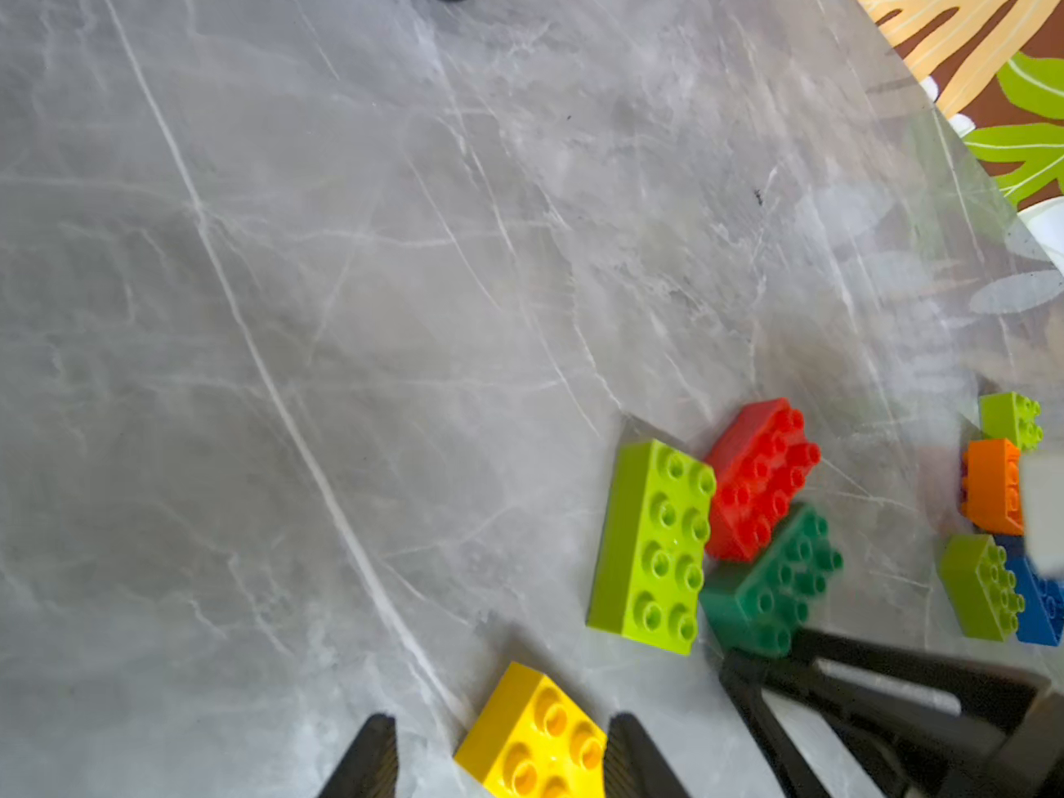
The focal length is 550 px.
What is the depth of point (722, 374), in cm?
24.5
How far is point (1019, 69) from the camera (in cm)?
40.8
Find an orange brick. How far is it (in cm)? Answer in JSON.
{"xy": [990, 475], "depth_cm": 33.6}
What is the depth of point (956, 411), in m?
0.359
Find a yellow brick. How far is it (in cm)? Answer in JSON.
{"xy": [532, 751], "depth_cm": 15.4}
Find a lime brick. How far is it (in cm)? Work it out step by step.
Position in the image: (663, 486)
Opposite edges: (603, 535), (703, 553)
Span in pixels = √((703 - 603)² + (553 - 535)²) = 102 px
Actual span ≈ 3.6 cm
Distance from the camera = focal length · actual span / span in pixels = 550 · 3.6 / 102 = 19.4 cm
